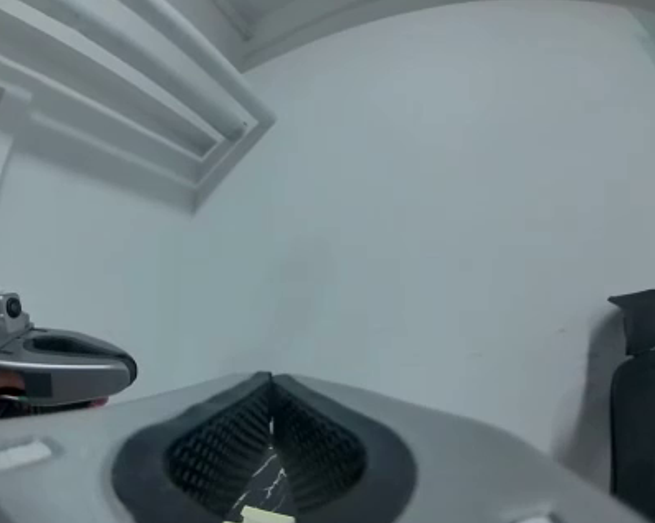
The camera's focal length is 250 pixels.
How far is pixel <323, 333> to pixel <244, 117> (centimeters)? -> 122.2cm.
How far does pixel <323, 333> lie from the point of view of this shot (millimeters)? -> 918mm.
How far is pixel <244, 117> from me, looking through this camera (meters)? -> 1.238m.
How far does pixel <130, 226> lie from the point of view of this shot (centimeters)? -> 93.8cm.
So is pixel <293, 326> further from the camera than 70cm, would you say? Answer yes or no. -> Yes.
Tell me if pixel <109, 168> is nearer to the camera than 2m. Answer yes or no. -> Yes.
